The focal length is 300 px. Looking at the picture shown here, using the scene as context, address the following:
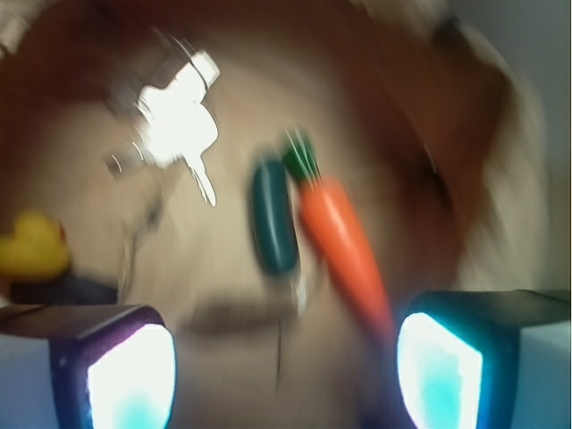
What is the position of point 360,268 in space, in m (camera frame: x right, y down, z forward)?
(0.054, 0.030, 0.177)

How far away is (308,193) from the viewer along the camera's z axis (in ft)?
0.613

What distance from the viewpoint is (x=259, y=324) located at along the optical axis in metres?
0.173

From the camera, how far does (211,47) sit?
0.198 meters

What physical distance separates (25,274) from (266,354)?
0.444 ft

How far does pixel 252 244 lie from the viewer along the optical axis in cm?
18.3

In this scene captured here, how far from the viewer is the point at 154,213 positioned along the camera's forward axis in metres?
0.171

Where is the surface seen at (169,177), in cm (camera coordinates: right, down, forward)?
(-6.2, -2.5, 17.7)

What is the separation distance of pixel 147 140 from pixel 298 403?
0.182m

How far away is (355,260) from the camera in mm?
177

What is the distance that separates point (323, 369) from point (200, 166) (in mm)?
146

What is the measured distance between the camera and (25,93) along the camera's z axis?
0.533 ft

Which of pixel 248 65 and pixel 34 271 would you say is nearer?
pixel 34 271

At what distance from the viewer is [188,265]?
0.171m

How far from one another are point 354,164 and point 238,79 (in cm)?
10.0

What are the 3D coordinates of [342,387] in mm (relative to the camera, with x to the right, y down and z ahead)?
(44, 104, 178)

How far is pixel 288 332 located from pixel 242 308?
1.23 inches

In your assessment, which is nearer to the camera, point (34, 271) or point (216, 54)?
point (34, 271)

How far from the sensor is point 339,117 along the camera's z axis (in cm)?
21.0

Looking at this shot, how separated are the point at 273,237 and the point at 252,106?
3.63 inches
